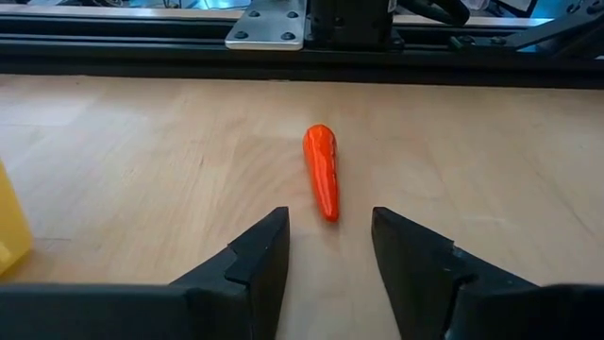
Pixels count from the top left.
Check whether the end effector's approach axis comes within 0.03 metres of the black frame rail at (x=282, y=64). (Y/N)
N.
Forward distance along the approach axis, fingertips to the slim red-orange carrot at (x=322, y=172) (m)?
Approx. 0.021 metres.
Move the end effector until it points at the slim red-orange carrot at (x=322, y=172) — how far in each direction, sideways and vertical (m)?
0.003 metres to the left; 0.013 metres up.
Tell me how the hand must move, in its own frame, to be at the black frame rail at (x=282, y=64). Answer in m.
0.025 metres to the left; 0.054 metres up; 0.113 metres forward.
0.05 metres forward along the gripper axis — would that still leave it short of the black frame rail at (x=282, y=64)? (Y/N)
Y.
